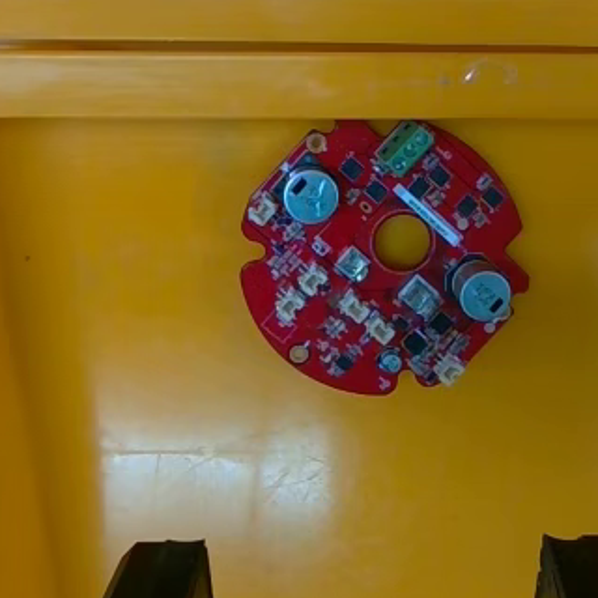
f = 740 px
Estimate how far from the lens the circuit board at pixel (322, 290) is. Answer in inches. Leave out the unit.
9.4
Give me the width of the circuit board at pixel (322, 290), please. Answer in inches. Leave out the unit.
3.6
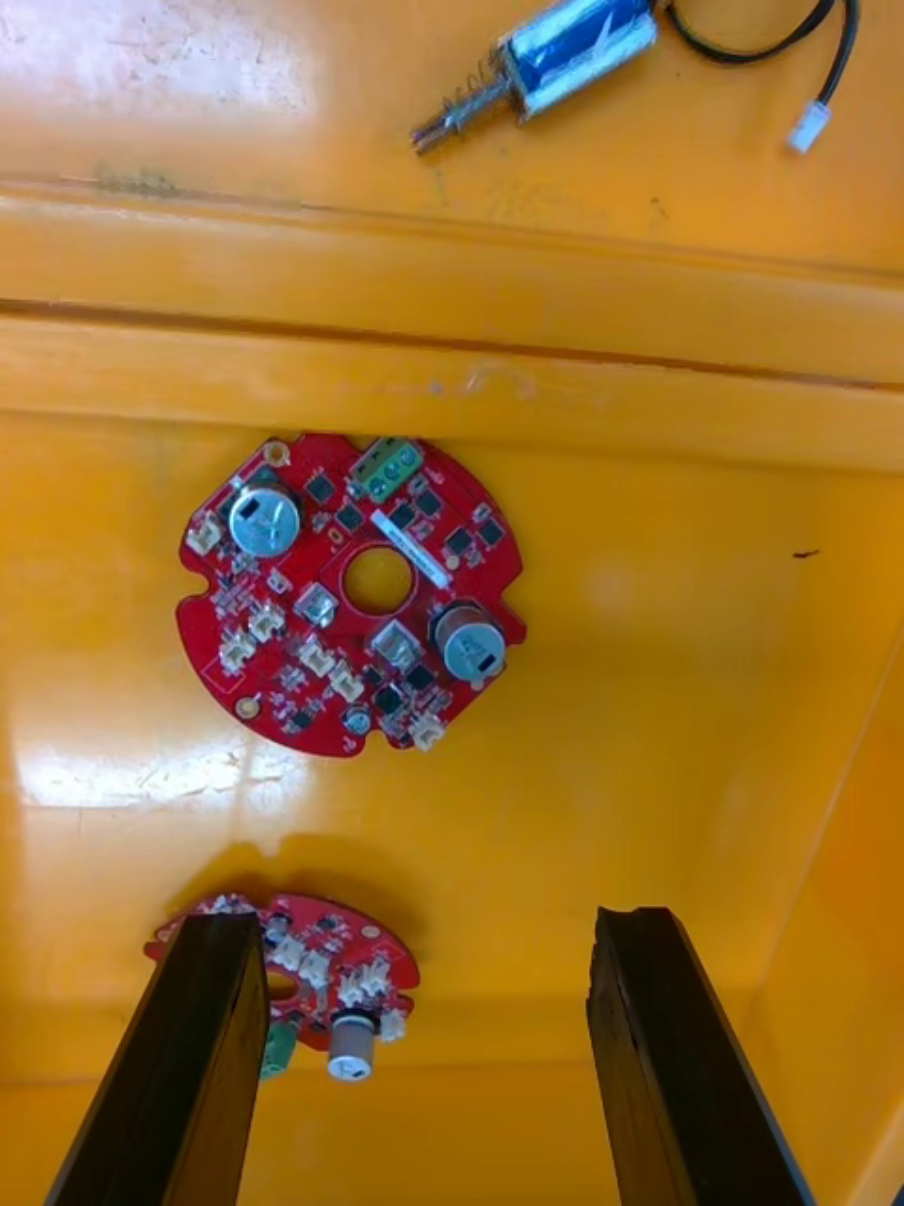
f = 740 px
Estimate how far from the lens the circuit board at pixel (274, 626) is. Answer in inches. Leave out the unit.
7.5
